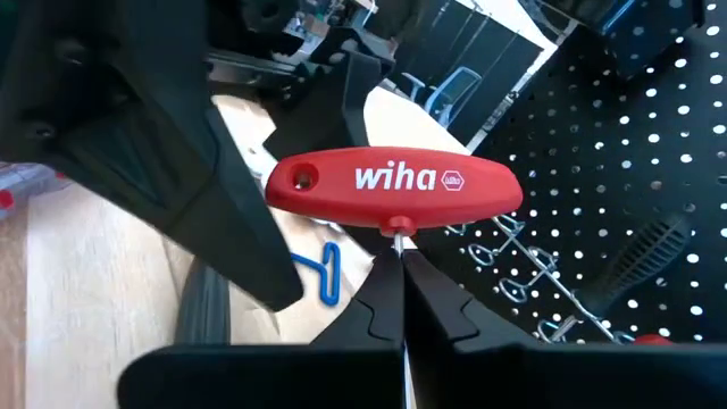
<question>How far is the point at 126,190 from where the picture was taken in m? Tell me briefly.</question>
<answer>0.096 m.</answer>
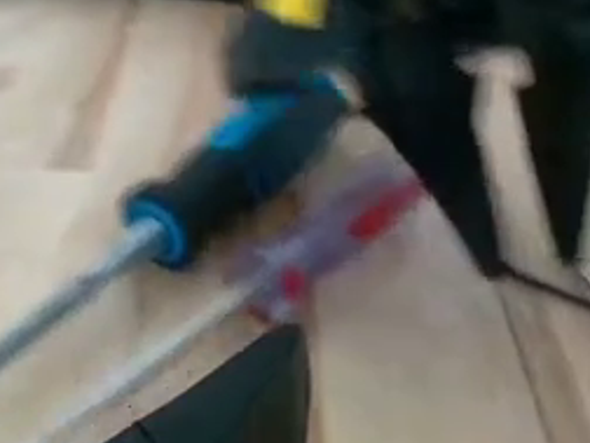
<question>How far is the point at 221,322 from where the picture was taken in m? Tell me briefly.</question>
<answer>0.262 m.</answer>
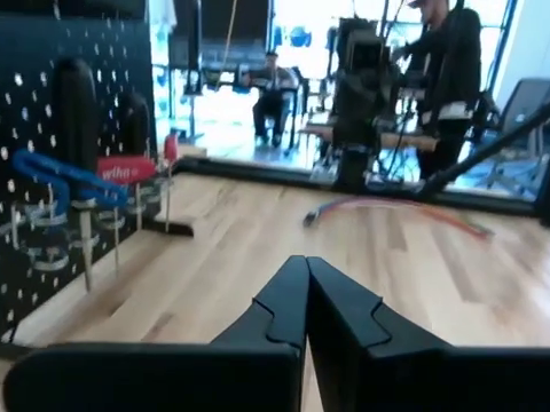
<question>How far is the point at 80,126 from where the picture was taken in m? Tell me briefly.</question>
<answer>0.295 m.</answer>
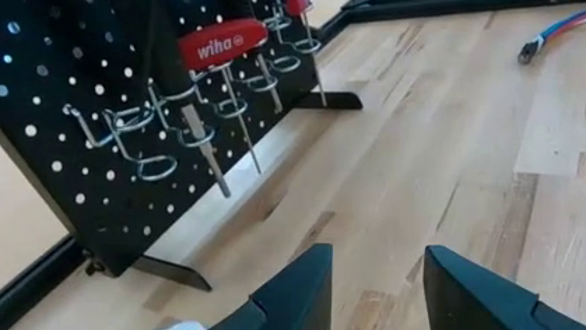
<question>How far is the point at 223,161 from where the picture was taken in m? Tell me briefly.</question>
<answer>0.407 m.</answer>
